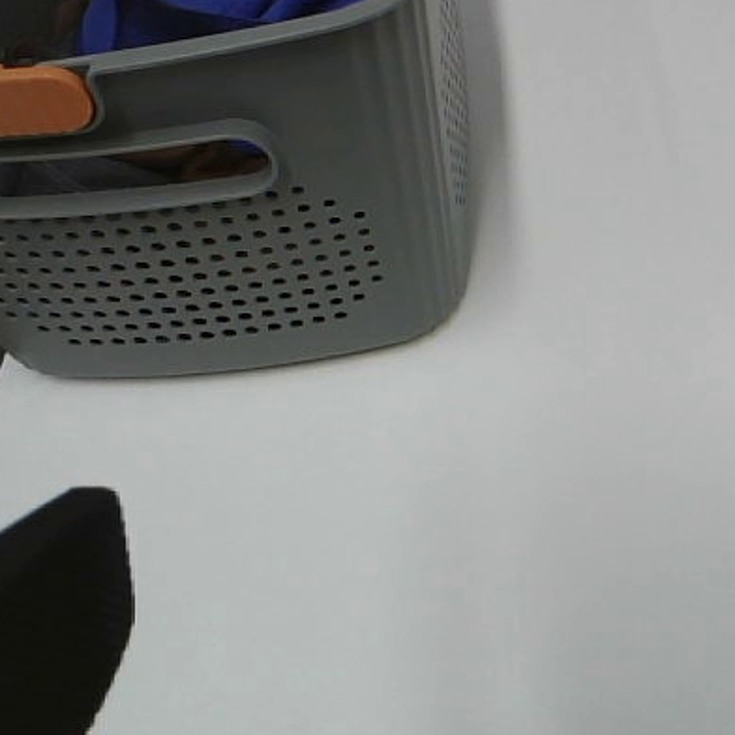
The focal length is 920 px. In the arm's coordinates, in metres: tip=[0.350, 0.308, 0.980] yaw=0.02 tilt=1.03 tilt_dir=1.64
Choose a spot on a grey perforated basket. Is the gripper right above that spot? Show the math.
Grey perforated basket: at (179, 272)
Where the gripper would land: below the picture
Offset right in the picture ≈ -0.142 m
Offset up in the picture ≈ 0.201 m
Picture right, in the arm's axes = (cos(yaw), sin(yaw)) = (cos(0.02), sin(0.02)) = (1.000, 0.020)
Picture up, in the arm's axes = (-sin(yaw), cos(yaw)) = (-0.020, 1.000)
Move = offset right * picture right + offset up * picture up = -0.142 * (1.000, 0.020) + 0.201 * (-0.020, 1.000) = (-0.146, 0.198) m
Target = tip + move = (0.350, 0.308) + (-0.146, 0.198) = (0.204, 0.506) m
Length of the move = sqrt((-0.146)^2 + 0.198^2) = 0.246 m
Lined up (within 0.02 m)? 0.246 >= 0.02, so no
